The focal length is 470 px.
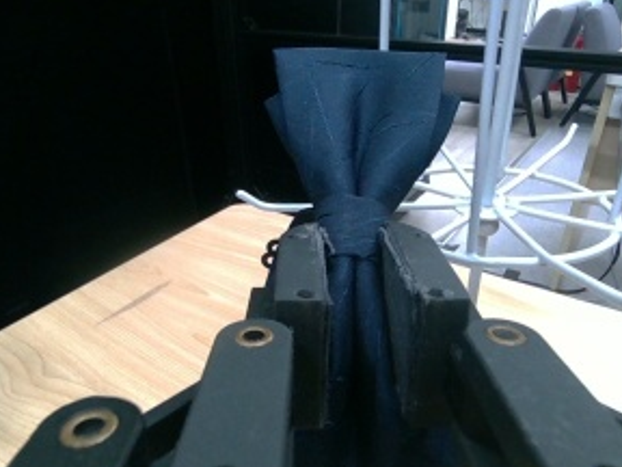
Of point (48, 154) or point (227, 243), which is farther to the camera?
point (48, 154)

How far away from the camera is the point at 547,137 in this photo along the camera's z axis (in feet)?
9.592

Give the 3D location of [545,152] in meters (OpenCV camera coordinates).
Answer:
(1.335, -0.461, 2.657)

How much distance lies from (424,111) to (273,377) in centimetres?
8.3

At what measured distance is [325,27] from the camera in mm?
1358

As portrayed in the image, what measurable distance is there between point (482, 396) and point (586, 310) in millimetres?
461

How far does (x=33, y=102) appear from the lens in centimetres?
102.6

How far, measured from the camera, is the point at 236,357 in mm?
66

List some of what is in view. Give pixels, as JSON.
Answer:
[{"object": "bow tie", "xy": [361, 122]}]

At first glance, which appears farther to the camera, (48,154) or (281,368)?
(48,154)

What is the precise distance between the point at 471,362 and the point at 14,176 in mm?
1189

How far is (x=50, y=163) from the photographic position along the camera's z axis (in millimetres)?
1094

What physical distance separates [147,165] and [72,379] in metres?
1.030

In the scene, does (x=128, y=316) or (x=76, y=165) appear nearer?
(x=128, y=316)

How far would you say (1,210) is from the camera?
103.2cm

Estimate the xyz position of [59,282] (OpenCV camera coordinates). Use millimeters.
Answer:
(-645, 125, 1204)

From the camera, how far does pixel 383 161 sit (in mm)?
117

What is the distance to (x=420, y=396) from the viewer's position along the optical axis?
0.080 metres
